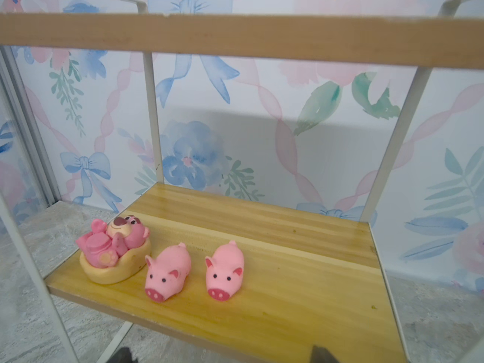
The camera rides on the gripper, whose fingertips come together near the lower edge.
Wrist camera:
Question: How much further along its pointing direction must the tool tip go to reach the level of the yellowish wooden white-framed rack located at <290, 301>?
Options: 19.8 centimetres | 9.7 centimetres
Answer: 9.7 centimetres

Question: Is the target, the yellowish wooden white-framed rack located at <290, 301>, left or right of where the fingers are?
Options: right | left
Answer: right

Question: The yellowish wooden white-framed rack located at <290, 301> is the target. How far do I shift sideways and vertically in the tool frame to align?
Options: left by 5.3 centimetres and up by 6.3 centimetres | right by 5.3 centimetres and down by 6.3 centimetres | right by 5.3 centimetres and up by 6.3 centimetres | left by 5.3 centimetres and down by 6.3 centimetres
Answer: right by 5.3 centimetres and down by 6.3 centimetres

